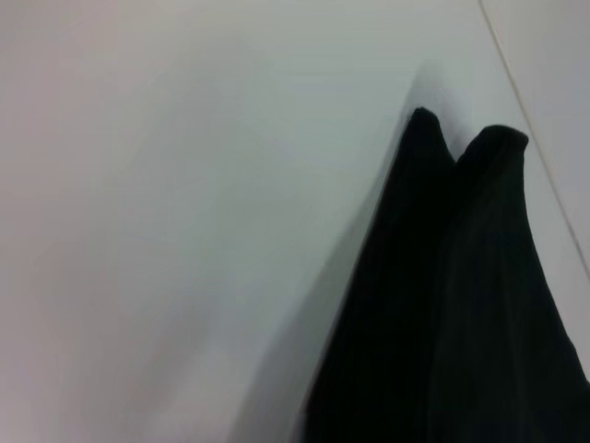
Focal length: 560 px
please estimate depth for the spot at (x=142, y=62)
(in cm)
14.6 cm

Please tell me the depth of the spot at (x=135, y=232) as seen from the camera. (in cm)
14.3 cm

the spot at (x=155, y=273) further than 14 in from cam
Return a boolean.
false

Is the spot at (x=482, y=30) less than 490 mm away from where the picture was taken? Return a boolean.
true

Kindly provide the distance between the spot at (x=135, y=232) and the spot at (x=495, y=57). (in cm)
26.1 cm

